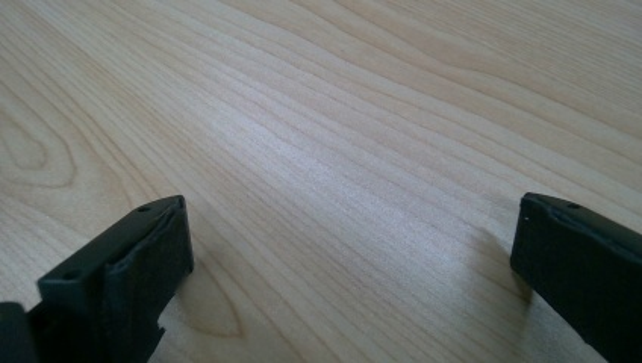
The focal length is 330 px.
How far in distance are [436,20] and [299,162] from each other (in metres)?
0.09

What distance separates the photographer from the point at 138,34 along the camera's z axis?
5.49 inches

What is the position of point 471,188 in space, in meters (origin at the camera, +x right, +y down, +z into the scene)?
(0.049, 0.002, 0.106)

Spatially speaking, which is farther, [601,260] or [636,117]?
[636,117]

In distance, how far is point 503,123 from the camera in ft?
0.39

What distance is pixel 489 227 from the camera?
0.10 metres

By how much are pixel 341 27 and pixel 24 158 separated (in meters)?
0.13

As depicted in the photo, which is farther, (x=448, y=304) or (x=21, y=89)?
(x=21, y=89)

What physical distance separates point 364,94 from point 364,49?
0.03m

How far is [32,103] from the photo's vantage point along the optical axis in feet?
0.40

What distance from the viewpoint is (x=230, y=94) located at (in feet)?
0.41

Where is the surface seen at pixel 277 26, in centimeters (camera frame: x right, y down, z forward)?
(-1.8, -6.7, 14.2)

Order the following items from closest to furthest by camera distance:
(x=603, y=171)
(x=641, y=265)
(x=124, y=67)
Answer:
(x=641, y=265) < (x=603, y=171) < (x=124, y=67)

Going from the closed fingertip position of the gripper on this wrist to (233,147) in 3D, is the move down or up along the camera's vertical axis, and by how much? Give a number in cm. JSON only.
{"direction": "up", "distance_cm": 1.8}

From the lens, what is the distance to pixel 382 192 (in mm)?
106

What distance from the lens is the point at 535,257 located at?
0.250ft

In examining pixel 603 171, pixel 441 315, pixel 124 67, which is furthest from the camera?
pixel 124 67

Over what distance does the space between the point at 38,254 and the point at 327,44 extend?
12.3cm

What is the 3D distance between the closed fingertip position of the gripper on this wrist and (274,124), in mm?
37

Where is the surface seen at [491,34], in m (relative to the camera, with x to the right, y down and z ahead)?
(0.073, -0.063, 0.140)

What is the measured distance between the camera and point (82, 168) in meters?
0.11

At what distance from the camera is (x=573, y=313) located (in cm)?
6.6

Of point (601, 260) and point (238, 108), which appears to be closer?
point (601, 260)

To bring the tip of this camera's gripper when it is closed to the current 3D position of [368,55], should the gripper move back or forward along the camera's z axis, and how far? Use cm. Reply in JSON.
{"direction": "forward", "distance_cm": 2.2}

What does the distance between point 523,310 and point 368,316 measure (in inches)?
1.67

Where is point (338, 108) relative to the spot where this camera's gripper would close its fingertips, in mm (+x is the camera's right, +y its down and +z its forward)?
(-2, -33, 9)

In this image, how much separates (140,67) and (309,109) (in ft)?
0.23
